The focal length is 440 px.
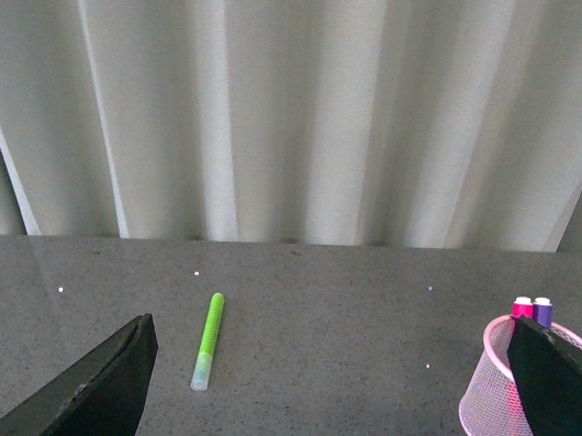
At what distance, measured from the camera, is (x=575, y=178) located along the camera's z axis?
0.60 meters

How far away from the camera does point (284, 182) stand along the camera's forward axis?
63.1 centimetres

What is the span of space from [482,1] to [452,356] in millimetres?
394

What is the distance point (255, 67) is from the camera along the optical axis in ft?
1.74

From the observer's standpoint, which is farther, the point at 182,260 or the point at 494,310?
the point at 182,260

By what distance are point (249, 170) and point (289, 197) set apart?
0.267 feet

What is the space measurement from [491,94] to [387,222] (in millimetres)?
231

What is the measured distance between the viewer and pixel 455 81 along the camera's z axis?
21.67 inches

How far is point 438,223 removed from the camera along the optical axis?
2.121ft

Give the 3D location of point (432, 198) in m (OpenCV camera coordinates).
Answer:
(0.202, -0.028, 0.629)

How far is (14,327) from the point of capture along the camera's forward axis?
1.570 feet

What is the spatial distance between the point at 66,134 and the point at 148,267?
0.22m

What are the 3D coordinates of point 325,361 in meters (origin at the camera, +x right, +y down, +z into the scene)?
(0.036, 0.151, 0.453)

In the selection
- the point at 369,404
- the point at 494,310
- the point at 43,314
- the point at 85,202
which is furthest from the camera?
the point at 85,202

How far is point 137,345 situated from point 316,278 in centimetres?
50.0

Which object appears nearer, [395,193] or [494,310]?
[494,310]

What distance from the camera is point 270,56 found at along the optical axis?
53.0 centimetres

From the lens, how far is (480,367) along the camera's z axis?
0.37 meters

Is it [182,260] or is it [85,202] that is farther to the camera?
[85,202]

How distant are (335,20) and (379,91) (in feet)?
0.32

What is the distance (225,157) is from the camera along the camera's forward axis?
580 millimetres

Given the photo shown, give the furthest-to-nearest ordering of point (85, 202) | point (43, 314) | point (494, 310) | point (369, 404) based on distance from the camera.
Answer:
point (85, 202)
point (494, 310)
point (43, 314)
point (369, 404)

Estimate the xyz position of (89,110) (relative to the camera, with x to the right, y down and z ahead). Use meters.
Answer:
(-0.265, -0.141, 0.579)
